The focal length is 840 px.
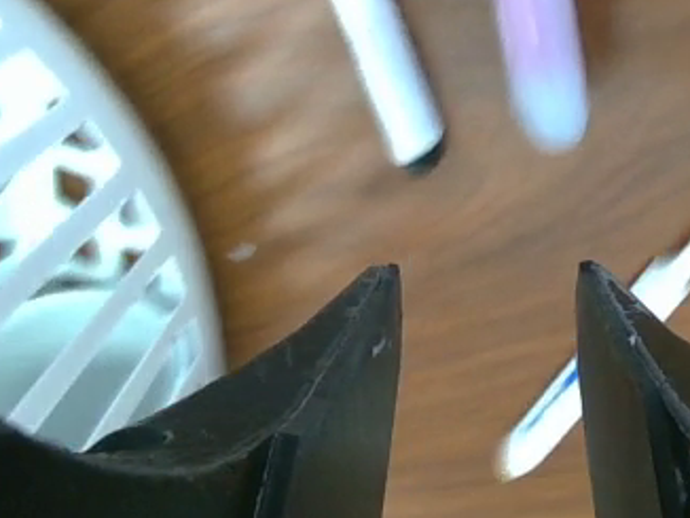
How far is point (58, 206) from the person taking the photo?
264 millimetres

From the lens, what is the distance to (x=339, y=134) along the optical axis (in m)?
0.225

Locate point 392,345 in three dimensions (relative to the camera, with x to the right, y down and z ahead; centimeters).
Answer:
(0.8, 1.4, 13.8)

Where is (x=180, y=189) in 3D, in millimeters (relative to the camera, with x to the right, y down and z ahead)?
(-47, -21, 253)

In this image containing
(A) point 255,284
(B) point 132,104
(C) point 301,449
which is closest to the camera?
(C) point 301,449

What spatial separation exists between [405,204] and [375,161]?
0.58 inches

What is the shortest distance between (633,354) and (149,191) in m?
0.154

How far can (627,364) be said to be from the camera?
0.098m

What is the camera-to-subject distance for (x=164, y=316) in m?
0.243

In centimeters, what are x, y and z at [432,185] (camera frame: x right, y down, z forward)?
(2.4, -2.0, 22.4)

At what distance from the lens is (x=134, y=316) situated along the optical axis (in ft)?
0.799

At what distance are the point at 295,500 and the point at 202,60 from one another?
0.171 metres

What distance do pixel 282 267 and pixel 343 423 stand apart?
6.58 inches

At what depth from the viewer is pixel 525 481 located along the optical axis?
0.935 feet

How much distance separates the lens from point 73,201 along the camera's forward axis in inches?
10.41

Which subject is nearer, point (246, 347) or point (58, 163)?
point (58, 163)

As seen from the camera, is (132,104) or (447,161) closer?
(447,161)

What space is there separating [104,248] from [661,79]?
17.2cm

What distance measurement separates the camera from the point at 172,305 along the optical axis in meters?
0.241

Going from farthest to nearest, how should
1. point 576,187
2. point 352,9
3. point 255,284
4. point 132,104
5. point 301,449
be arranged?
point 255,284 > point 132,104 > point 576,187 > point 352,9 > point 301,449

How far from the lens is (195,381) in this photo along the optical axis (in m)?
0.255

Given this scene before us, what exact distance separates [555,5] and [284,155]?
0.312 ft

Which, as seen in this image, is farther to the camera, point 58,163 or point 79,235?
point 58,163
